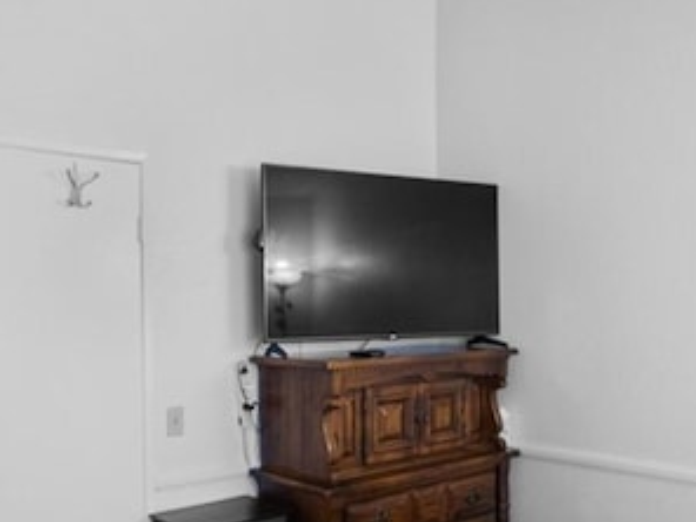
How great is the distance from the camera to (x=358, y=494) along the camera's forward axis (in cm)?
320

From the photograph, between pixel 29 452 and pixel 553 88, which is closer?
pixel 29 452

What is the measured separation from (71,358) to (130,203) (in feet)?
1.89

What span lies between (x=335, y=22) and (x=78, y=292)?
171 centimetres

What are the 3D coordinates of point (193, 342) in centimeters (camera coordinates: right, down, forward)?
(-58, 30, 324)

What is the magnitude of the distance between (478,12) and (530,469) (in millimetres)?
2108

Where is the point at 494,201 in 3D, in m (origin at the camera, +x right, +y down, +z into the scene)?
(0.66, -0.27, 4.04)

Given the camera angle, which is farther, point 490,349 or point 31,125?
point 490,349

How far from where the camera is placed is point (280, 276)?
330 cm

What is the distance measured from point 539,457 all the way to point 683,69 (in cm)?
174

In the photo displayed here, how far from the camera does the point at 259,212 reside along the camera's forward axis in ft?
11.2

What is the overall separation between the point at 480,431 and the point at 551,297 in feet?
2.19

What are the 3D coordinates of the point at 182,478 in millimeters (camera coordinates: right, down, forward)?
(-613, 802, 3187)

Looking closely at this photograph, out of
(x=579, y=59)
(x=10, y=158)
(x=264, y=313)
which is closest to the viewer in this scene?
(x=10, y=158)

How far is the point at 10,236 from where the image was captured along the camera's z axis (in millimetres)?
2731

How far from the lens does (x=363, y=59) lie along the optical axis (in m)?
3.94

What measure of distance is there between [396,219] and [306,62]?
30.1 inches

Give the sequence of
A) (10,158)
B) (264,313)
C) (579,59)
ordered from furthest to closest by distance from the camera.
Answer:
(579,59) → (264,313) → (10,158)

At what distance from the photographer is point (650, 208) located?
3.66 m

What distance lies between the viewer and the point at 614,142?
3755 millimetres

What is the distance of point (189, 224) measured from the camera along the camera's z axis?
10.6 feet

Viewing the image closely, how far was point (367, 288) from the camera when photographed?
3573 mm

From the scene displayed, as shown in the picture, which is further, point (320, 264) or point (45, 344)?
point (320, 264)
